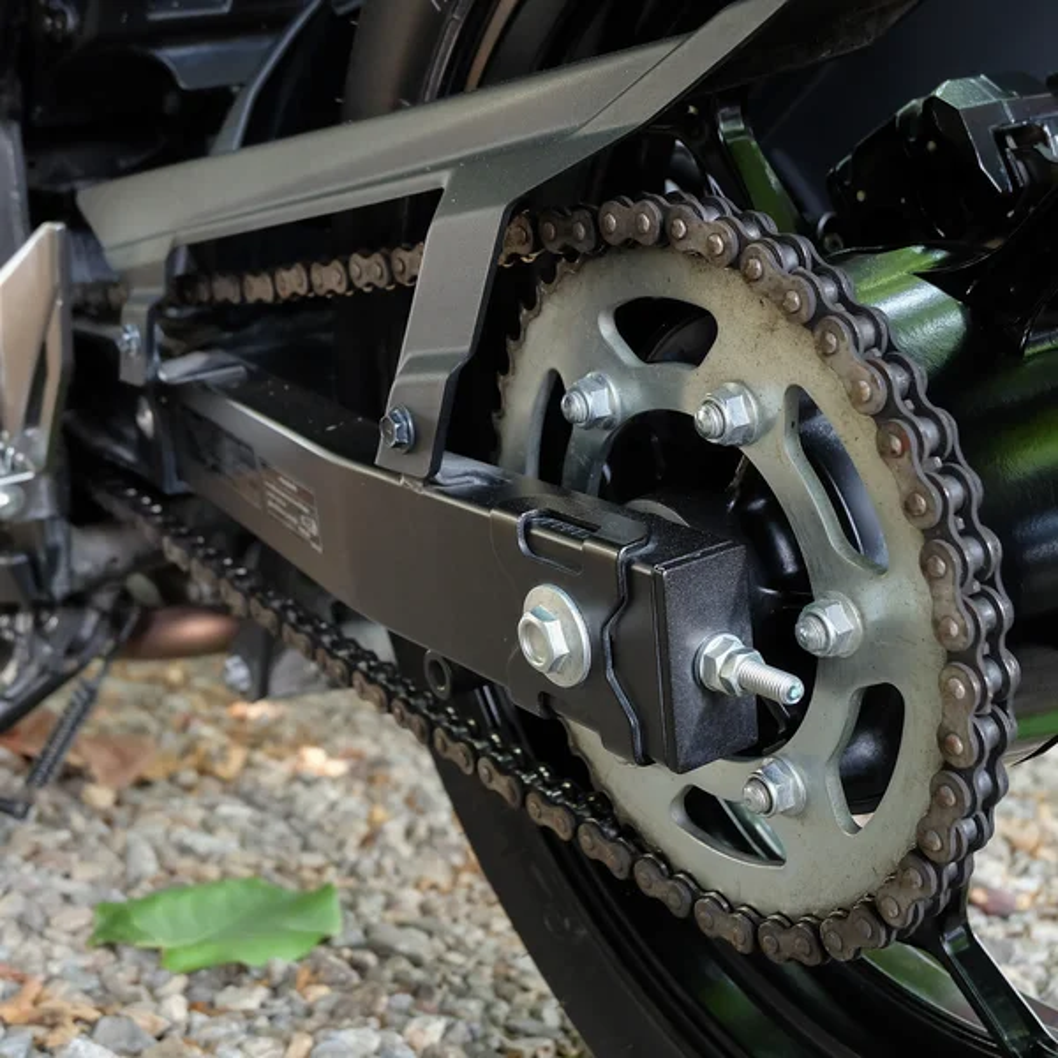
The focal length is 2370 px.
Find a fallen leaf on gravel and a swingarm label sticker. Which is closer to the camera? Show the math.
Fallen leaf on gravel: at (223, 923), depth ≈ 97.0 cm
Swingarm label sticker: at (254, 478), depth ≈ 84.2 cm
Compare the depths: 84.2 < 97.0
Answer: swingarm label sticker
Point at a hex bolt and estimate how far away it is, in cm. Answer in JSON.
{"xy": [743, 672], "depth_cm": 65.4}
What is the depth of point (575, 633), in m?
0.680
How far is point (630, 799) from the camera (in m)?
0.748
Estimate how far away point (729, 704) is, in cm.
67.0
